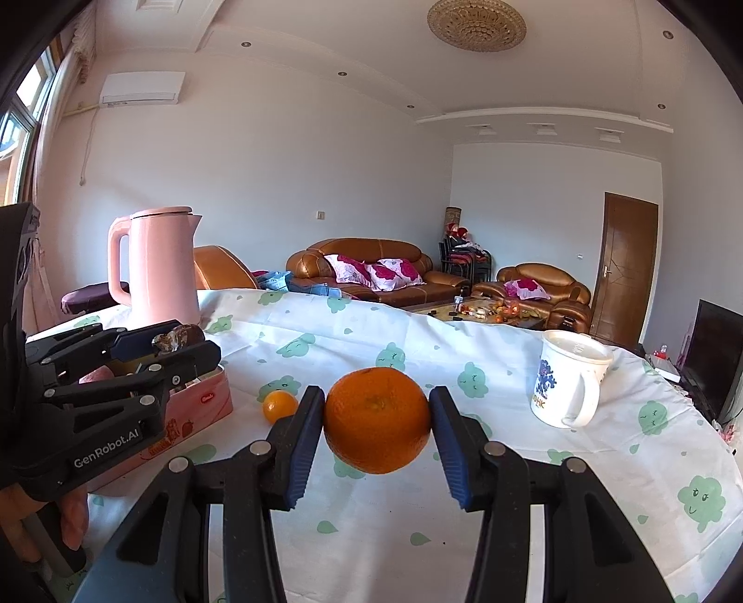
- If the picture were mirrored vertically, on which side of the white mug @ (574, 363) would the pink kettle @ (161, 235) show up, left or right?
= left
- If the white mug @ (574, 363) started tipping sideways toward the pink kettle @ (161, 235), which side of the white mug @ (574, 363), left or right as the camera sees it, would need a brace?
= left
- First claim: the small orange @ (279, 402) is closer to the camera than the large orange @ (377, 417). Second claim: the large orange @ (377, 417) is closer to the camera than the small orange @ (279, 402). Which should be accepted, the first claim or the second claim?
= the second claim
